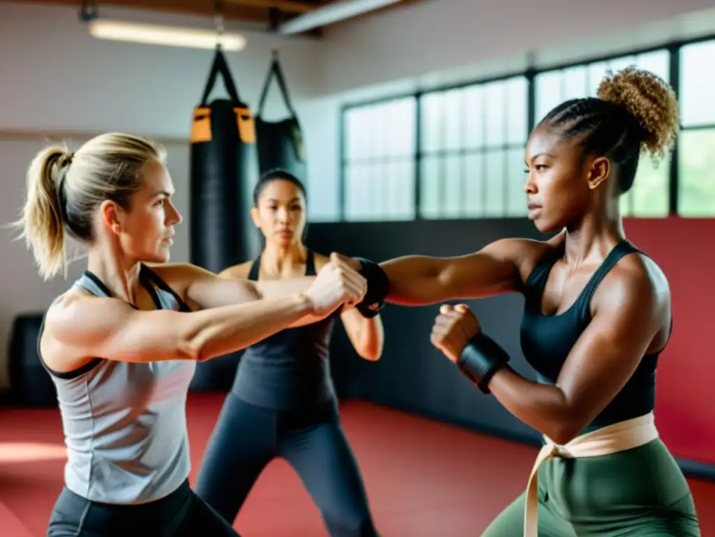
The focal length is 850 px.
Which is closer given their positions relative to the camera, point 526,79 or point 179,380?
point 179,380

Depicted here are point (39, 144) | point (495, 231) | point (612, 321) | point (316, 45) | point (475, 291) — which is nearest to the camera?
point (612, 321)

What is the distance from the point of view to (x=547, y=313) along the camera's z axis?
5.88ft

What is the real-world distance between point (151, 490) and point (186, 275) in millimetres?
505

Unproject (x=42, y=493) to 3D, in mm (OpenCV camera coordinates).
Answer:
(-1536, 1094, 4137)

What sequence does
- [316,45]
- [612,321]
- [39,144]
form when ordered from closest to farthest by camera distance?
[612,321] → [39,144] → [316,45]

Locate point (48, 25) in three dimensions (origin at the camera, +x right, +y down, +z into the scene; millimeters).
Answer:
(-2432, -1910, 6684)

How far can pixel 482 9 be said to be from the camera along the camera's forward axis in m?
5.90

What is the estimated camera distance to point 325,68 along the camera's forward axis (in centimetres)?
784

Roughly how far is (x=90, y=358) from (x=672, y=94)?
1.31 m

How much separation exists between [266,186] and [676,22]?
2748mm

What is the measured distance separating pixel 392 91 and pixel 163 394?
593cm

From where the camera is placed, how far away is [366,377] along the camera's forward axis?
6.63 meters

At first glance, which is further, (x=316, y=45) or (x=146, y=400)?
(x=316, y=45)

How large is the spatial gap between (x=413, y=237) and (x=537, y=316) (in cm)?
427

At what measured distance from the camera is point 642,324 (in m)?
1.55

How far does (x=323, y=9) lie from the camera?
6.41m

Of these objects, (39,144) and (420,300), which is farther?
(39,144)

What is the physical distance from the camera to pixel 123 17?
23.0 ft

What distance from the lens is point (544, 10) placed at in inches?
212

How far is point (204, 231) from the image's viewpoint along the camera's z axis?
6141mm

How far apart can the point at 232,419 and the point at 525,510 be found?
1.20 metres

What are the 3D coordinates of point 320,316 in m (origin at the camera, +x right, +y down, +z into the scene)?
(-0.08, 0.10, 1.74)
